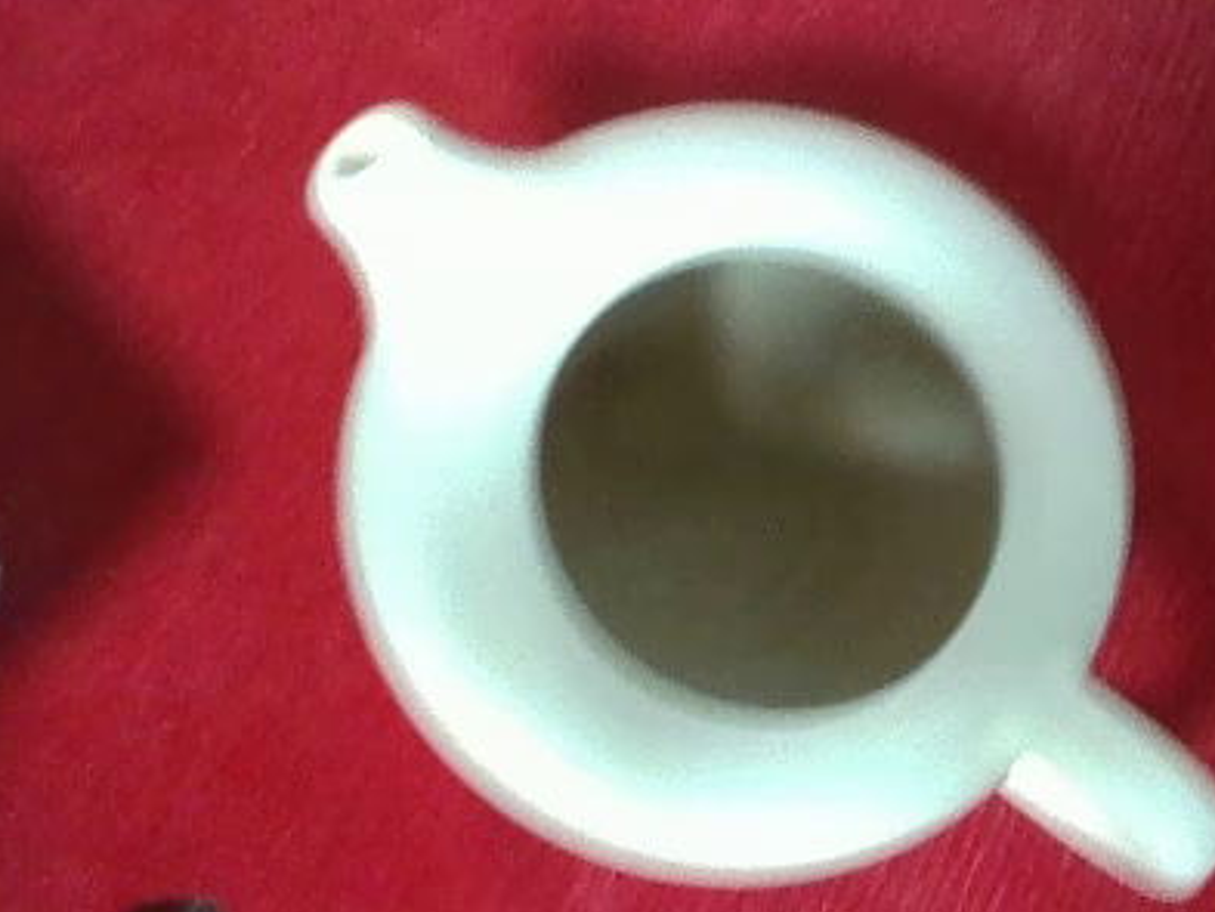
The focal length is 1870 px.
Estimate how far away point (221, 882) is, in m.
0.23
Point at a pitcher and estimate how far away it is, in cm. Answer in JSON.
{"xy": [459, 564], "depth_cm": 18.3}
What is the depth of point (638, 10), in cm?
23.6
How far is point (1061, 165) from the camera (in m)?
0.24
